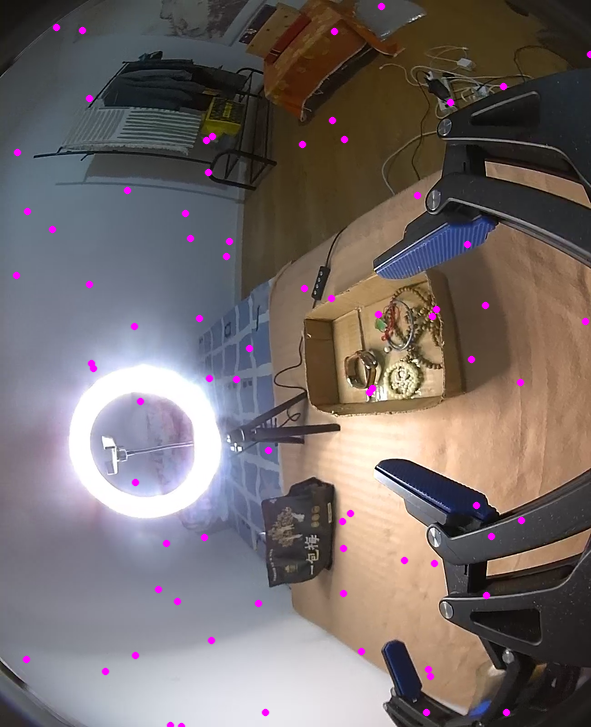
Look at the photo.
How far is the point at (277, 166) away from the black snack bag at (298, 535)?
1.852m.

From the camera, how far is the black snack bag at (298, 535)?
0.488m.

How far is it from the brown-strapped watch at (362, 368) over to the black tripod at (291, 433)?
0.177m.

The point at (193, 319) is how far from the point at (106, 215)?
1.013m.

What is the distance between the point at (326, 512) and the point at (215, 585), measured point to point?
0.617m.

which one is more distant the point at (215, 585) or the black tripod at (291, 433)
The point at (215, 585).

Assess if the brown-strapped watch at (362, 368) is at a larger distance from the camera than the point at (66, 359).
No.

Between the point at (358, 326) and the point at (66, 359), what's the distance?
1.651m.

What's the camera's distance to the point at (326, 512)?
0.503m.

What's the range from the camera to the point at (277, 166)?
1.409m.

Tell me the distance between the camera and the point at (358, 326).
0.450m.

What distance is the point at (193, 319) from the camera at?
1.666m.

